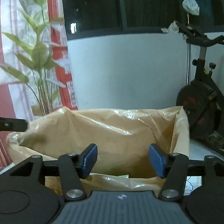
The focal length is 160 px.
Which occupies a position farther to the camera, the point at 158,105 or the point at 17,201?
the point at 158,105

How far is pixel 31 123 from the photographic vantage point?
1.076 ft

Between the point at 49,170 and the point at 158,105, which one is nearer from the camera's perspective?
the point at 49,170

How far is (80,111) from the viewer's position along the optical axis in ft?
1.33

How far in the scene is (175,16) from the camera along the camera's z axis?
4.682ft

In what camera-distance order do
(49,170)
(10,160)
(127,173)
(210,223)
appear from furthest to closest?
(10,160) > (127,173) > (49,170) > (210,223)

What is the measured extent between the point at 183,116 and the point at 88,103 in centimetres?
104.3

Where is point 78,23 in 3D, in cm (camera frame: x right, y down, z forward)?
(-29.9, -75.3, 123.2)

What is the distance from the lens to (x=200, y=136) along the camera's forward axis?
1.25 metres

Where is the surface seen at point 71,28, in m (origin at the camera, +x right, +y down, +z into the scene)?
(-0.354, -0.694, 1.211)

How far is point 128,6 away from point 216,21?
0.89 metres

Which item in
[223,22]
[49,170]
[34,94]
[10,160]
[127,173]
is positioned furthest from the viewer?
[223,22]

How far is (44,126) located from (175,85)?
55.50 inches

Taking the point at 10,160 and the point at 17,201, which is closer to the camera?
the point at 17,201

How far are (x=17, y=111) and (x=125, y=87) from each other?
907 mm

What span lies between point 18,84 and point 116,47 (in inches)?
33.34

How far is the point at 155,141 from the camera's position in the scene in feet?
1.10

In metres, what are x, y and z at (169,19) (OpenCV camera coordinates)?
(0.589, -0.962, 1.424)

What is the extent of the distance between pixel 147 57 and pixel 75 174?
54.68 inches

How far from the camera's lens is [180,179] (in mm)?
65

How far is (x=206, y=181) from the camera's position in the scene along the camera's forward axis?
0.198 feet

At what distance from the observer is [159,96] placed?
1.46 m

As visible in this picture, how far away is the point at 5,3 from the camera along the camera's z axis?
471 millimetres
